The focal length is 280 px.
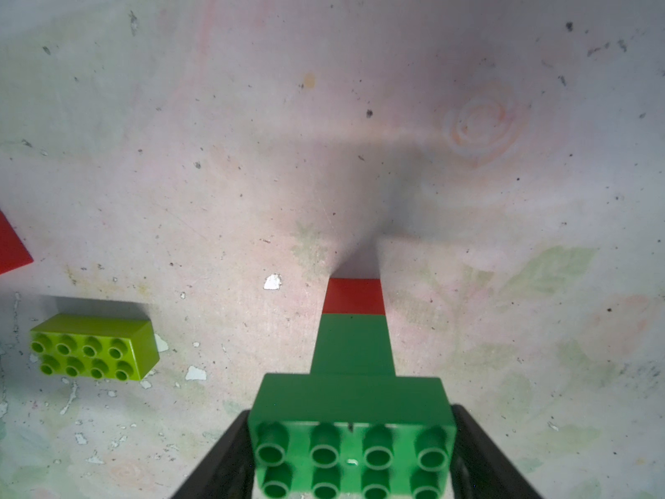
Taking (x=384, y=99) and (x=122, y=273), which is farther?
(x=122, y=273)

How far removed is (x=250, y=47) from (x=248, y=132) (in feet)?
0.119

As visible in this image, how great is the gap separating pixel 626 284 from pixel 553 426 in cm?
11.2

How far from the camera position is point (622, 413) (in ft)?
0.627

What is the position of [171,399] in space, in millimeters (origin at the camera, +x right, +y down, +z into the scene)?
(-124, 108, 220)

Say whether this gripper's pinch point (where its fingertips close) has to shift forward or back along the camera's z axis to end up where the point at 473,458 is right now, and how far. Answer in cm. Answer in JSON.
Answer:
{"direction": "back", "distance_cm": 2.4}

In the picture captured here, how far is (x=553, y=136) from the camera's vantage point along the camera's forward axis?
14.0 centimetres

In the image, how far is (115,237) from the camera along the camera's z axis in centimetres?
18.0

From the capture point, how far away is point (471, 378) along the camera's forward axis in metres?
0.191

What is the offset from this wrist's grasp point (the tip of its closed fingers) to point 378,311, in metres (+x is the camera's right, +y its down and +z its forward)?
(0.018, -0.024, 0.045)

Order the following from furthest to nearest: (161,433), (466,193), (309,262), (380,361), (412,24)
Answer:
(161,433)
(309,262)
(466,193)
(412,24)
(380,361)

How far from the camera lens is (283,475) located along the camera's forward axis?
86mm

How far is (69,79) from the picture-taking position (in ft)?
0.502

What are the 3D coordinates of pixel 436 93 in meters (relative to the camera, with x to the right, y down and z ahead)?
(0.052, -0.072, 0.139)

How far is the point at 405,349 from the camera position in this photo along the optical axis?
188 mm

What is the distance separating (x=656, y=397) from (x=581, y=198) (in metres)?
0.160

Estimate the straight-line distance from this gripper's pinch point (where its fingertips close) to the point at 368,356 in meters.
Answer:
0.023

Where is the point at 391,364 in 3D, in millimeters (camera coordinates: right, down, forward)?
(23, 42, 107)

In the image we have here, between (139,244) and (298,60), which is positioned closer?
(298,60)

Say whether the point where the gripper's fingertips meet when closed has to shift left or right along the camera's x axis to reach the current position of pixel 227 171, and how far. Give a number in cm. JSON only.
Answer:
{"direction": "left", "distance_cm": 6.3}

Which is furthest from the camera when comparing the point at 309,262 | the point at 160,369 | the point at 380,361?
the point at 160,369

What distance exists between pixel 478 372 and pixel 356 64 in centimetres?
19.4

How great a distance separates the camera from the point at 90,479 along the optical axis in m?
0.258

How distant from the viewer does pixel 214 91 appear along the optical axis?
0.148m

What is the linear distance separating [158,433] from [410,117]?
28.8 cm

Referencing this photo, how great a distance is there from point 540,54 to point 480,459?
161 mm

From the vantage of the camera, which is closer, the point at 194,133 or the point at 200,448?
the point at 194,133
